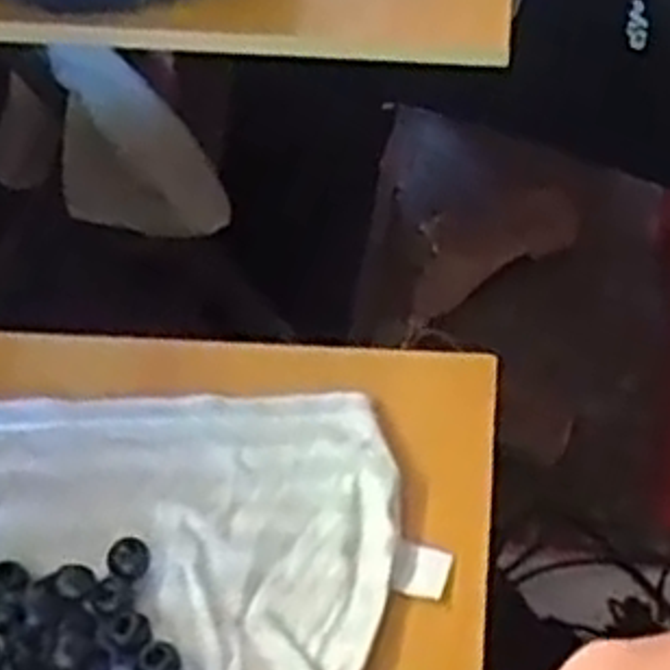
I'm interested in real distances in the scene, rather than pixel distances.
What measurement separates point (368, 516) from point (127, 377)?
0.140m

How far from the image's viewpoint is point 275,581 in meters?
0.497

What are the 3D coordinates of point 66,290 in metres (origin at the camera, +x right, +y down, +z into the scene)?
(-0.262, -0.045, 1.308)

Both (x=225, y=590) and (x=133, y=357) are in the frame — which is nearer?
(x=225, y=590)

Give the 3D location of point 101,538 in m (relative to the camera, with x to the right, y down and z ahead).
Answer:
(-0.088, 0.077, 0.518)

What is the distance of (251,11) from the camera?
2.232 feet

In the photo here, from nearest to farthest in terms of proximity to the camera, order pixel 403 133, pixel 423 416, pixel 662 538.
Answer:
pixel 423 416
pixel 662 538
pixel 403 133

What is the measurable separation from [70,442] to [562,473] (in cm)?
66.7

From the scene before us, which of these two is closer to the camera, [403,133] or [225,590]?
[225,590]

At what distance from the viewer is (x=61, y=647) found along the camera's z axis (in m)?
0.478

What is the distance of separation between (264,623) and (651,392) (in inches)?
29.64

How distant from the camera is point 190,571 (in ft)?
1.664

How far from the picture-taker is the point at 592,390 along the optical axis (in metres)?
1.179

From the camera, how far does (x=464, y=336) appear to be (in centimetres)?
120.0

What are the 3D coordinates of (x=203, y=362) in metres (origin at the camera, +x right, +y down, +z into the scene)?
(-0.058, 0.012, 0.592)

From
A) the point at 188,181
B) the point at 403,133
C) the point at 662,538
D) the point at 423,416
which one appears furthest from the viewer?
the point at 403,133

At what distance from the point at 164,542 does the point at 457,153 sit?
0.865m

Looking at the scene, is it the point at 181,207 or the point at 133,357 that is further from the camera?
the point at 181,207

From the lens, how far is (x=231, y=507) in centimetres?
52.8

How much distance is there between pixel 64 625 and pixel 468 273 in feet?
2.626

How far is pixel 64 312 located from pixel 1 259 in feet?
0.270

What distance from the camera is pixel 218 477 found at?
53.9 cm

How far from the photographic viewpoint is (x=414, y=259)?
123.1 centimetres
